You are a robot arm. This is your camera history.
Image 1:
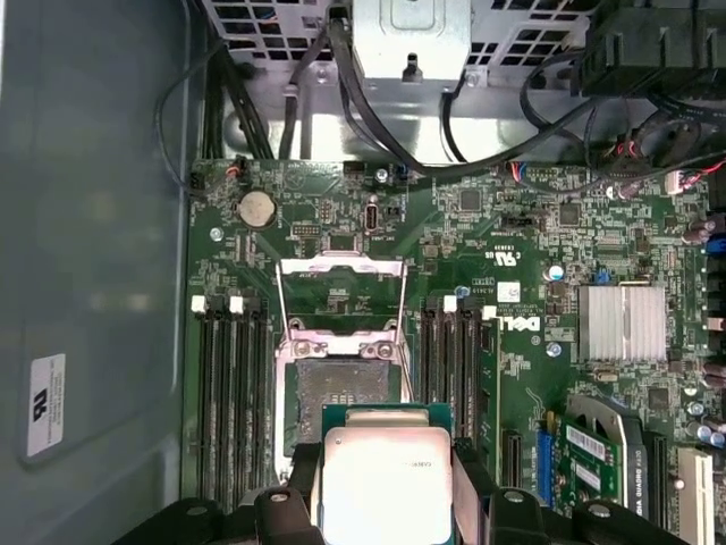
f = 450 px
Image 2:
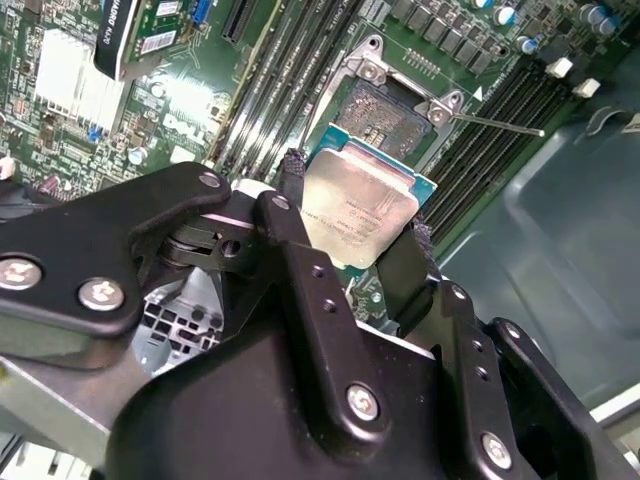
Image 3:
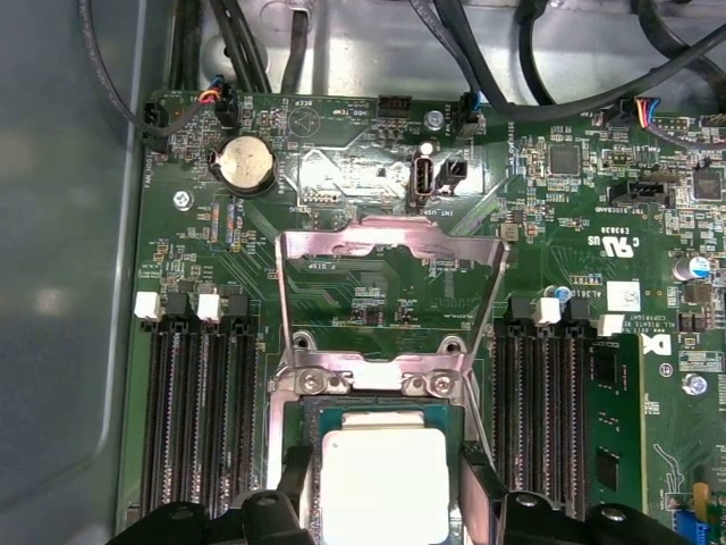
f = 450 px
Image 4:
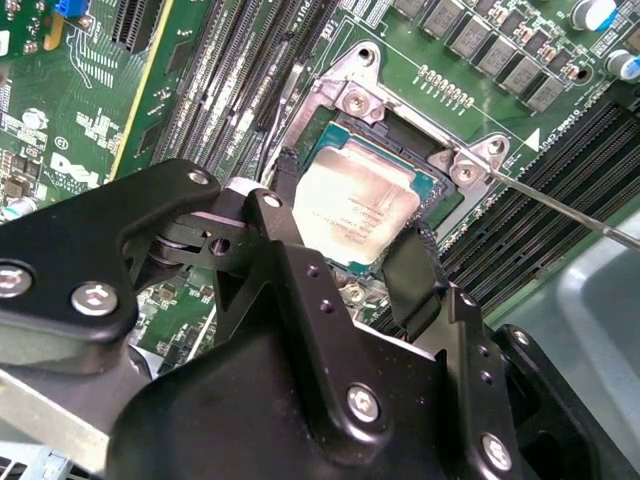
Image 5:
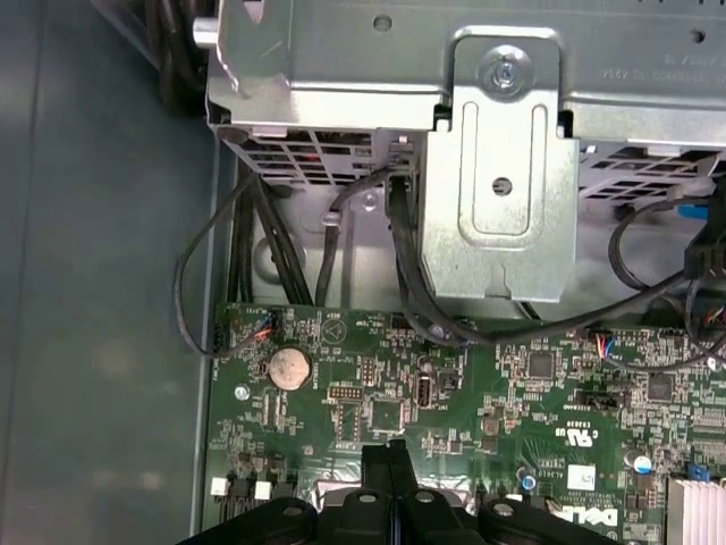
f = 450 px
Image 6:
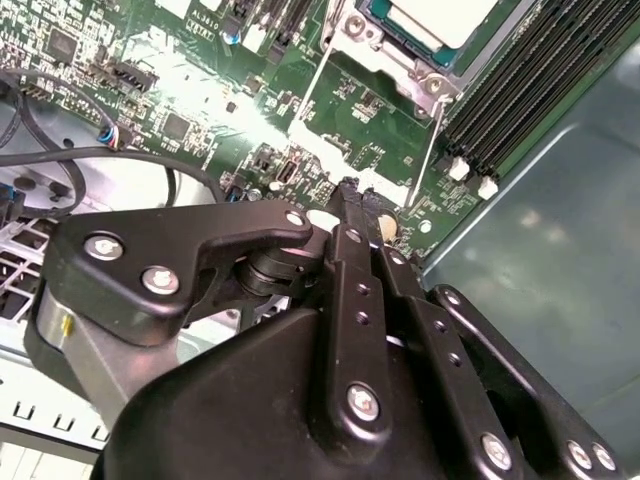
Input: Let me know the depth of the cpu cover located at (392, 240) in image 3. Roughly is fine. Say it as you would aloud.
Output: one hundred seventy millimetres
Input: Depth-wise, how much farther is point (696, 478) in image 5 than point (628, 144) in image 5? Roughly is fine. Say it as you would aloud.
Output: sixty-four millimetres
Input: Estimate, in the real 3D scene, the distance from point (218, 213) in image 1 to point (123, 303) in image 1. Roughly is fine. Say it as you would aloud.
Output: eighty-five millimetres
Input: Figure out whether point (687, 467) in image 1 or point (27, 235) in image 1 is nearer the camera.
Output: point (27, 235) in image 1
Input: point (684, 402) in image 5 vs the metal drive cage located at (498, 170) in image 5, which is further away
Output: point (684, 402) in image 5
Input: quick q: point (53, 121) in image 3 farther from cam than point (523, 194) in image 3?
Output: no
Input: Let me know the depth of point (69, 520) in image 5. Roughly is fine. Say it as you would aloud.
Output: one hundred twenty-seven millimetres
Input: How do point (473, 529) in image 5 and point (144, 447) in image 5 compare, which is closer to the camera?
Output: point (473, 529) in image 5
